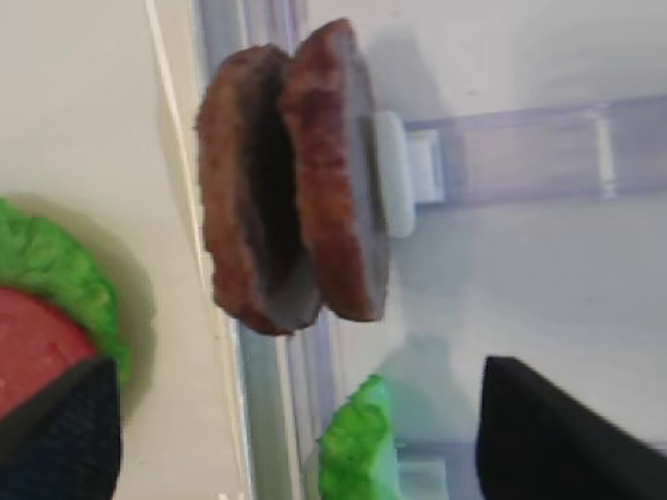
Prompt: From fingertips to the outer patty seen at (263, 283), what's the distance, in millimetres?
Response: 64 mm

